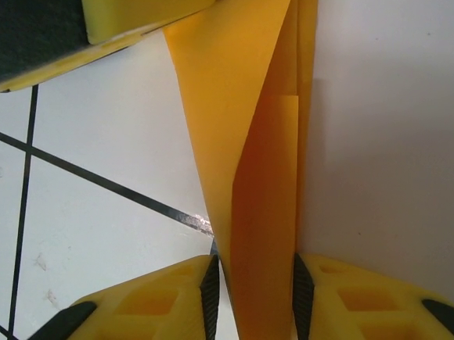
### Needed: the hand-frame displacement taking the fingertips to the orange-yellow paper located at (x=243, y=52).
I'd say 0.004 metres to the left, 0.060 metres up and 0.021 metres forward.

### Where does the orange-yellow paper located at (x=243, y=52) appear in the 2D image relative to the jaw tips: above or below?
In the 2D image, the orange-yellow paper located at (x=243, y=52) is above the jaw tips.

